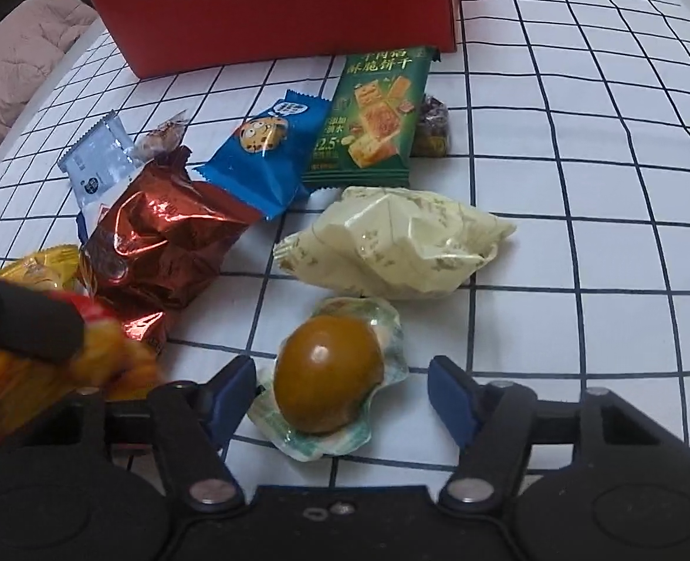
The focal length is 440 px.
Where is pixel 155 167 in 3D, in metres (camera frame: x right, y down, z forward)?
(-0.091, -0.053, 0.191)

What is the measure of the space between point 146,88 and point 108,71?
0.341 ft

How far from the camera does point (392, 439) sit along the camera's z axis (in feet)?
0.517

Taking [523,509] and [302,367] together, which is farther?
[302,367]

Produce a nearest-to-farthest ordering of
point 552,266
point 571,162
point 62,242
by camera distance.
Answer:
point 552,266
point 571,162
point 62,242

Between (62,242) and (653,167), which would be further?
(62,242)

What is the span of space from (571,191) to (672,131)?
0.094 metres

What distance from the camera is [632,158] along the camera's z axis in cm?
19.4

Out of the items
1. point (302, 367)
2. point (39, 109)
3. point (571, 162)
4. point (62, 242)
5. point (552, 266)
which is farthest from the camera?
point (39, 109)

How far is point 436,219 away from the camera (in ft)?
0.491

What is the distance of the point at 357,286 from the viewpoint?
0.556 ft

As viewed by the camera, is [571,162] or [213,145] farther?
[213,145]

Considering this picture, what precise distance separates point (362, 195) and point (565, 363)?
4.11 inches

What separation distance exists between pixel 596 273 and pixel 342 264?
11.2cm

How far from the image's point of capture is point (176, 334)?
200 millimetres

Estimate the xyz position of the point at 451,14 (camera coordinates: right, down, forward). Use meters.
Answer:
(0.068, -0.169, 0.236)

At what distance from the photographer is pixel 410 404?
0.163 meters

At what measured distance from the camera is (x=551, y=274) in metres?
0.175

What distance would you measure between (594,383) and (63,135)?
17.27 inches

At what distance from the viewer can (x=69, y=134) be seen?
32.6 centimetres

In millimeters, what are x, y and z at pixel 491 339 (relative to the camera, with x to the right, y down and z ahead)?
(59, 24, 168)

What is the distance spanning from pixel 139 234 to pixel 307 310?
0.262ft

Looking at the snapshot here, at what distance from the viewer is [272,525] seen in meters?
0.051
